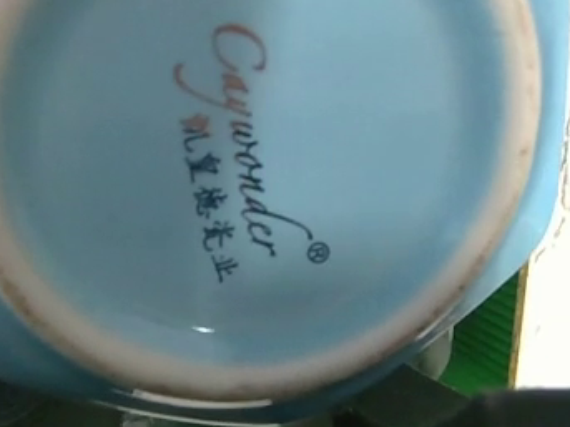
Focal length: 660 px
Operator: Tell me the gap between the fingertips and the mug near (x=210, y=63). Report lengths in mm.
Robot: Looks like 85 millimeters.
